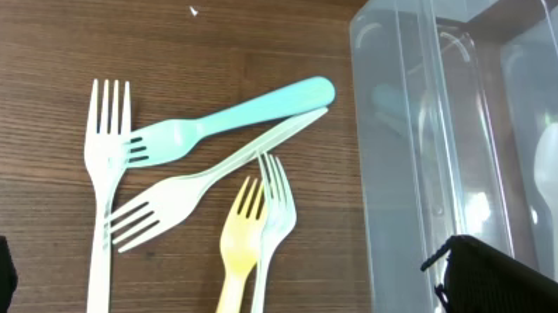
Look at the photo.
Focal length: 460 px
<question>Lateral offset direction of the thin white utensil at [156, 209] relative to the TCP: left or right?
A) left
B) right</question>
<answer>A) left</answer>
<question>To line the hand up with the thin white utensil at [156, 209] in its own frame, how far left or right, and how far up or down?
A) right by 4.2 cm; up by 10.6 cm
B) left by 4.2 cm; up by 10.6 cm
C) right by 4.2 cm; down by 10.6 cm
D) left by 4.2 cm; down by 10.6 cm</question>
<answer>D) left by 4.2 cm; down by 10.6 cm</answer>
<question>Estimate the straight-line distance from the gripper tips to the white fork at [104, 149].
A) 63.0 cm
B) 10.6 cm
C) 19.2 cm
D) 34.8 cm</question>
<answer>C) 19.2 cm</answer>
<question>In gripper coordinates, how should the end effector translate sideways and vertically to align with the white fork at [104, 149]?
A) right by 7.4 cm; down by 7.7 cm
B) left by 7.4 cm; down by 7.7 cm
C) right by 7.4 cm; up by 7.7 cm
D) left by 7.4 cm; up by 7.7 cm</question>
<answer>B) left by 7.4 cm; down by 7.7 cm</answer>
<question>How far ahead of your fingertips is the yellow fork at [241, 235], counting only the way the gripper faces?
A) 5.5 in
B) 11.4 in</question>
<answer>A) 5.5 in</answer>
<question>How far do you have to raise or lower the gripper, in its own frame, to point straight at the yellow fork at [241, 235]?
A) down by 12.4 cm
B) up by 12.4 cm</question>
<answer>A) down by 12.4 cm</answer>
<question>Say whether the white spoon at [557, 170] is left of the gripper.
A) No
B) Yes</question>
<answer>A) No</answer>
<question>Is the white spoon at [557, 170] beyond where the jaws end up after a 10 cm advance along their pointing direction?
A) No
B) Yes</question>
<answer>B) Yes</answer>
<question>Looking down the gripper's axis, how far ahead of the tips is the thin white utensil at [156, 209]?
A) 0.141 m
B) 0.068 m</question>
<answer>A) 0.141 m</answer>
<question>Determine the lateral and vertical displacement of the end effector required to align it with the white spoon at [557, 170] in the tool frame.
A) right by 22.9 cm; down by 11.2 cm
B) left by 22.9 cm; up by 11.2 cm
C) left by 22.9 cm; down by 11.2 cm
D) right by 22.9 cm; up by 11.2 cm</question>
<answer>A) right by 22.9 cm; down by 11.2 cm</answer>
